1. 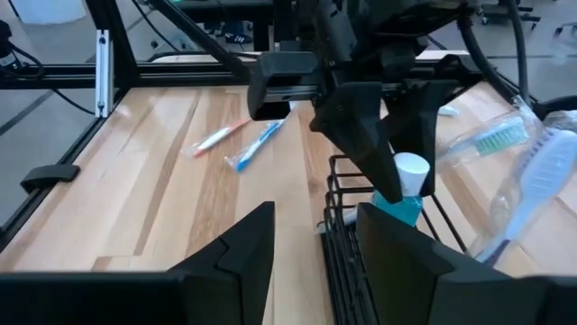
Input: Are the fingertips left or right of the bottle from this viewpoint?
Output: Left
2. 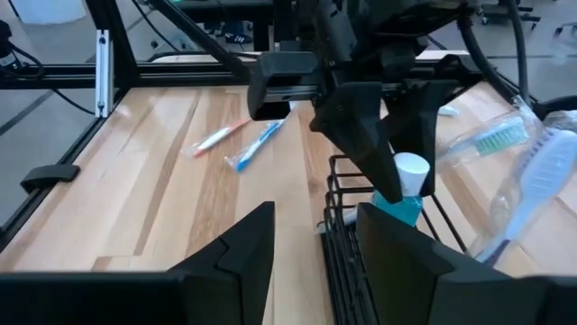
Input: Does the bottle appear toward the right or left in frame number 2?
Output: Right
